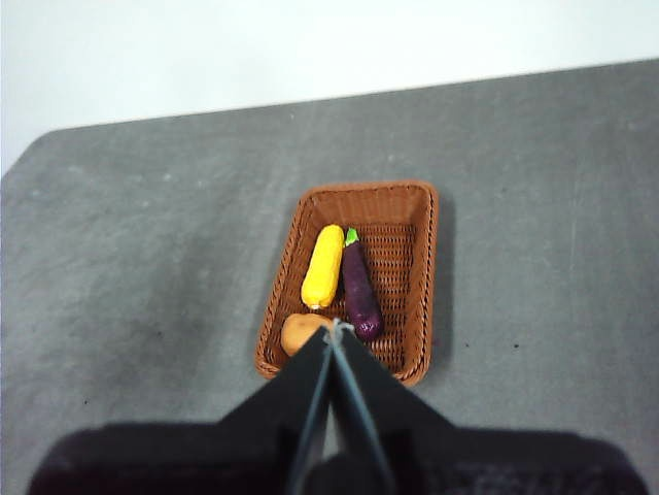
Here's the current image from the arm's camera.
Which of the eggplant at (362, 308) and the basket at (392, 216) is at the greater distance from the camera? The basket.
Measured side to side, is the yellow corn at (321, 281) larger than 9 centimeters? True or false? False.
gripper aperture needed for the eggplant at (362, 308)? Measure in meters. 0.032 meters.
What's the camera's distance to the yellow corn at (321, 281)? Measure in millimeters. 561 millimeters.
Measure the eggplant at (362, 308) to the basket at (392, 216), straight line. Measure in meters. 0.172 meters.
